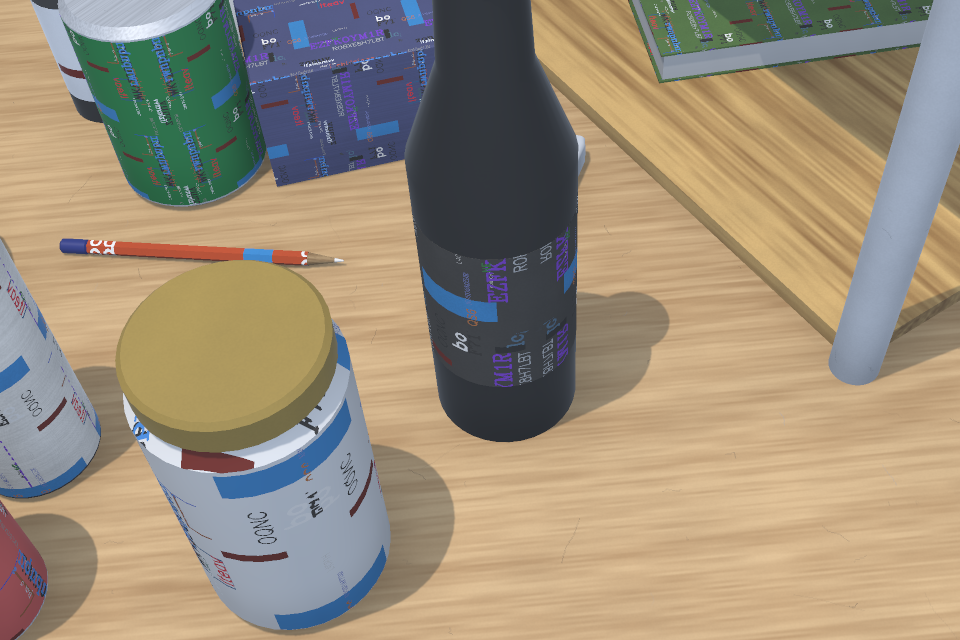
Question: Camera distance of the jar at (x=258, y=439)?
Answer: around 34.6 cm

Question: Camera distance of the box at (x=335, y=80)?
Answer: around 55.4 cm

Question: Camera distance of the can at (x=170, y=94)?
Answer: around 53.1 cm

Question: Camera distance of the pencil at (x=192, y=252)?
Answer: around 56.2 cm

